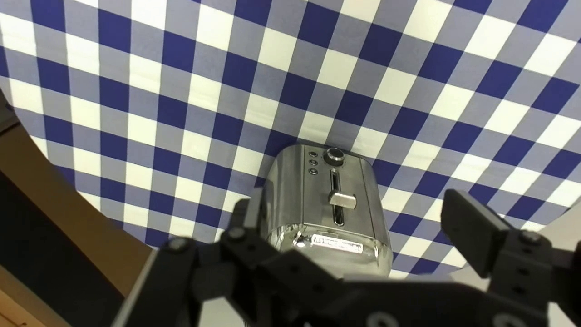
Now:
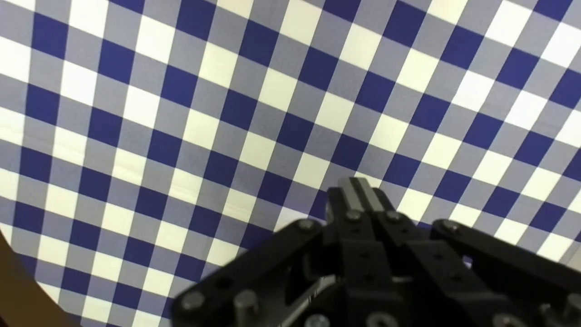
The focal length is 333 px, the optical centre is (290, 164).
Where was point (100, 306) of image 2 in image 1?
[138, 212]
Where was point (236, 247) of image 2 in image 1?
[261, 155]
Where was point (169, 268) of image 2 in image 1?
[197, 176]
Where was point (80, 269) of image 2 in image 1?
[115, 179]
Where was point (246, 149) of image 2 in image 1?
[265, 48]
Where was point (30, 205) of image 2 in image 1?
[57, 118]
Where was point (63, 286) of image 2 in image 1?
[102, 195]
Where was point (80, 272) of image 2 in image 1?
[116, 182]
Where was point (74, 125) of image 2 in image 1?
[84, 31]
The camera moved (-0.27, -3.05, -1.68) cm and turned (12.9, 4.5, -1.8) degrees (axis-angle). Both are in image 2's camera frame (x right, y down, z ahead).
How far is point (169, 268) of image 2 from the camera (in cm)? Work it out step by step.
In image 1: (197, 176)
Lens distortion: small
Corrected for the turn = (197, 176) rotated by (-12.9, -4.5, 1.8) degrees = (163, 251)
Parallax in y = 251 - 268 = -17 px
Pixels from centre = 251 - 164 = 87 px
Depth = (focal length * move down - pixels from centre * move ahead) / parallax = (333 * (-3.05) - 87 * (-1.68)) / (-17) = (-1015.65 - (-146.16)) / (-17) = -869.49 / (-17) = 51.1 cm
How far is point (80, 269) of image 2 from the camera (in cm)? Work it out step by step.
In image 1: (115, 179)
Lens distortion: small
Corrected for the turn = (115, 179) rotated by (-12.9, -4.5, 1.8) degrees = (71, 252)
Parallax in y = 252 - 269 = -17 px
Pixels from centre = 252 - 164 = 88 px
Depth = (focal length * move down - pixels from centre * move ahead) / parallax = (333 * (-3.05) - 88 * (-1.68)) / (-17) = (-1015.65 - (-147.84)) / (-17) = -867.81 / (-17) = 51.0 cm
